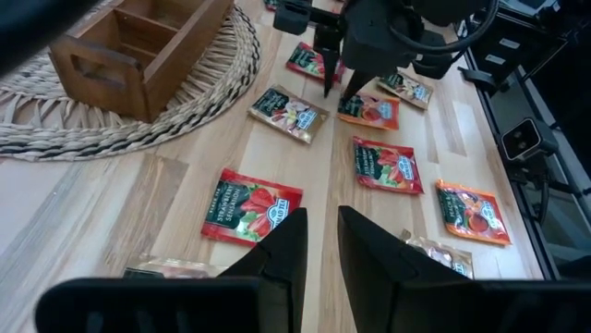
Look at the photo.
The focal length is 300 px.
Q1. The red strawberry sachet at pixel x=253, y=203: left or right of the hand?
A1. left

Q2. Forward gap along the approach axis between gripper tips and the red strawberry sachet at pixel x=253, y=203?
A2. 14.0 centimeters

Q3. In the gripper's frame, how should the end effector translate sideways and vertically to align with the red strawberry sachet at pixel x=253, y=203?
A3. left: 4.9 centimeters and down: 6.1 centimeters

